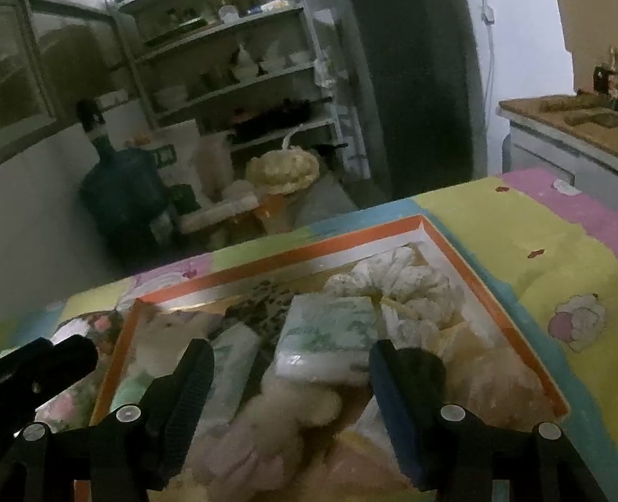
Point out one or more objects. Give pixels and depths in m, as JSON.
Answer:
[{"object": "box", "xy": [495, 305], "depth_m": 0.203}]

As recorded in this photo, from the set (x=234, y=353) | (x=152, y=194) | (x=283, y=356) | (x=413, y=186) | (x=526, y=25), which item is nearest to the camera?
(x=283, y=356)

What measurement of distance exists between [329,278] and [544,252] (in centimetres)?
20.6

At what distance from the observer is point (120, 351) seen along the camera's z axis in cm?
26.1

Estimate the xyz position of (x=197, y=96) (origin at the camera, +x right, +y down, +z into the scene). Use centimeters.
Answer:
(-65.3, -92.4, 180.0)

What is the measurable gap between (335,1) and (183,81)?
1.03 m

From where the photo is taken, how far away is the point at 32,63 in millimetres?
779

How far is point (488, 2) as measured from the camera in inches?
50.28

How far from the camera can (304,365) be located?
0.558 feet

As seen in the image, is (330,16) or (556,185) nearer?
(556,185)

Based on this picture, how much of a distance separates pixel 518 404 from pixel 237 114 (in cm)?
208.6

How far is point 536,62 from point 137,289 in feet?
6.00

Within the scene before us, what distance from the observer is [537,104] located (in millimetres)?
850

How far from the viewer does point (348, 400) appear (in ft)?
0.58

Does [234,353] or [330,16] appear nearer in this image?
[234,353]

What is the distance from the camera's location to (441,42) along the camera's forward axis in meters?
1.55

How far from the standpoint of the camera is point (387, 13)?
141.4 cm

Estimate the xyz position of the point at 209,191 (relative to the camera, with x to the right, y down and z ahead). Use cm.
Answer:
(-42.6, -25.5, 140.3)
